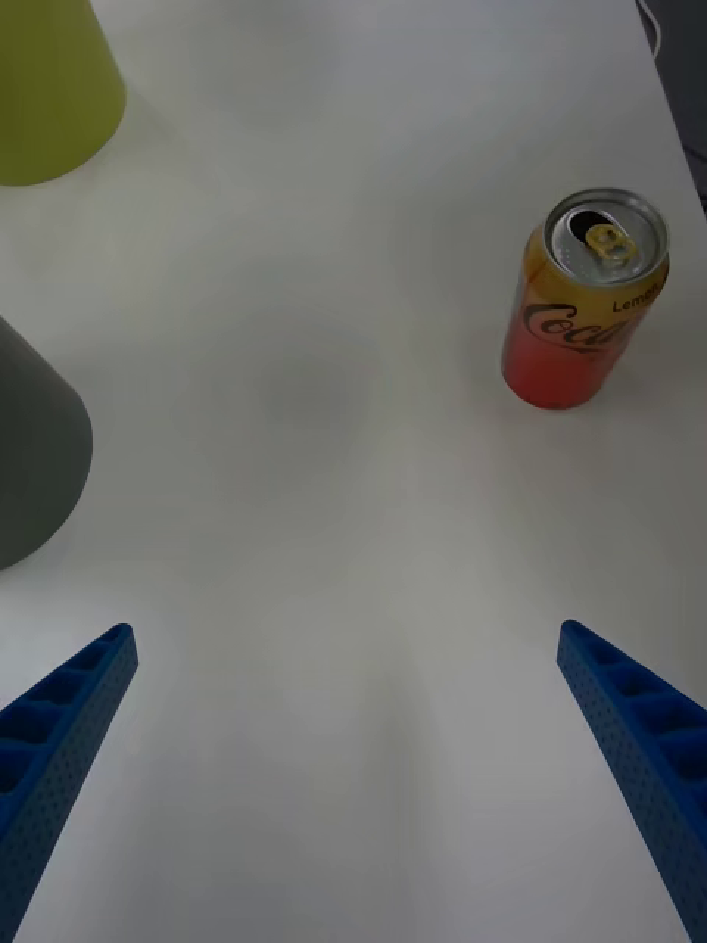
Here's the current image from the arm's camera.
**How much jaw opening does the can at pixel (586, 304) require?**
around 64 millimeters

**Which sits in front relative to the camera, the can at pixel (586, 304) or the white table at pixel (339, 485)?**
the can

**From end to end, how long is the can at pixel (586, 304)?**
around 128 millimeters

**How far is the white table at pixel (339, 485) located from the can at pixel (586, 304)?**
around 177 millimeters

